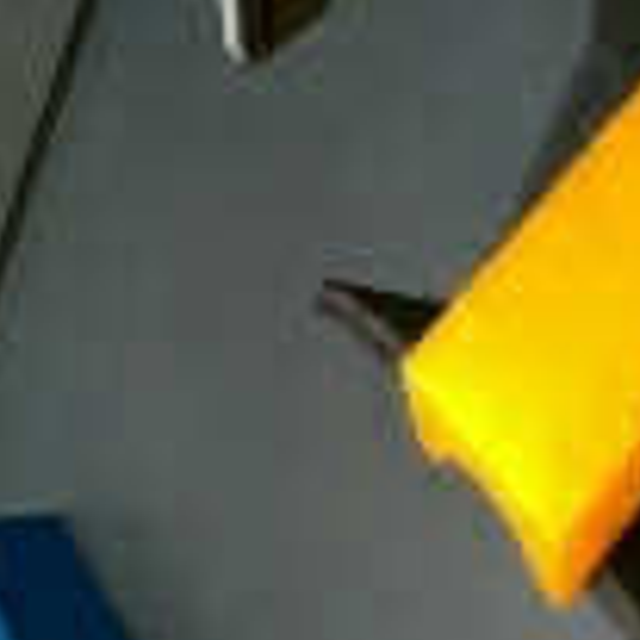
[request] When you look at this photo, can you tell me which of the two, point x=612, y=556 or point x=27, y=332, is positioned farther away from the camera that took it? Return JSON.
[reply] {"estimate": "point x=27, y=332"}
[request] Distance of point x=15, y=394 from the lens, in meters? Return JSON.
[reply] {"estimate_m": 0.448}
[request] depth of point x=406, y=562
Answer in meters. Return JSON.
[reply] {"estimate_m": 0.312}
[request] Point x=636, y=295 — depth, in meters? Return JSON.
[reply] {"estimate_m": 0.204}
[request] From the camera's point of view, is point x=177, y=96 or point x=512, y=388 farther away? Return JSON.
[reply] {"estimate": "point x=177, y=96"}
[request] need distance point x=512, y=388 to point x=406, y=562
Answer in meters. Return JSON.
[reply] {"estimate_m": 0.122}
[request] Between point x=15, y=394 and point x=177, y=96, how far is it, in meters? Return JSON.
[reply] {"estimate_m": 0.134}
